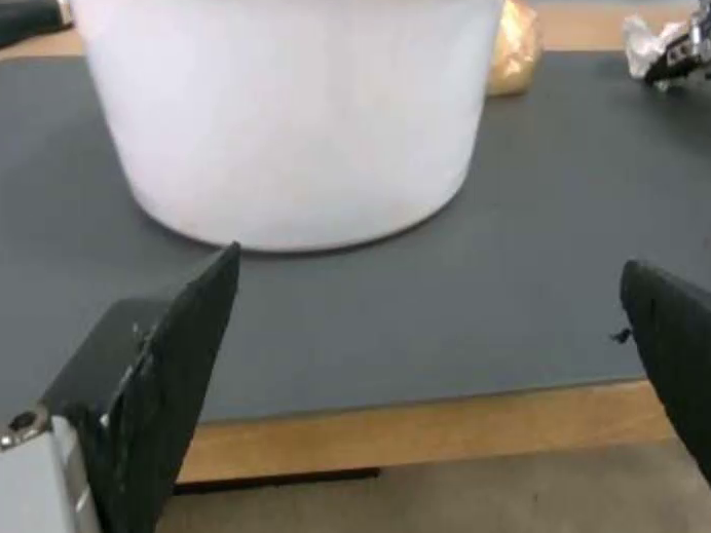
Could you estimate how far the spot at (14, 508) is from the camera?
about 67 mm
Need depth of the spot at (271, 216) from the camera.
about 220 mm
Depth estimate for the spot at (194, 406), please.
about 104 mm
